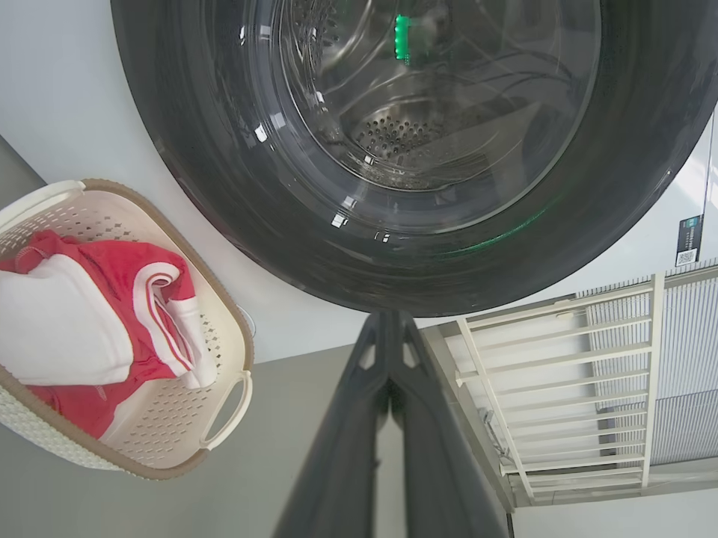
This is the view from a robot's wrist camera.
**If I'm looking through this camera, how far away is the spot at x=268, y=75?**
The spot at x=268, y=75 appears at a camera distance of 35.3 centimetres.

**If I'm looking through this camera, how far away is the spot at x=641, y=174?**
The spot at x=641, y=174 appears at a camera distance of 28.8 centimetres.

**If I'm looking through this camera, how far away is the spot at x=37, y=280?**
The spot at x=37, y=280 appears at a camera distance of 35.5 centimetres.

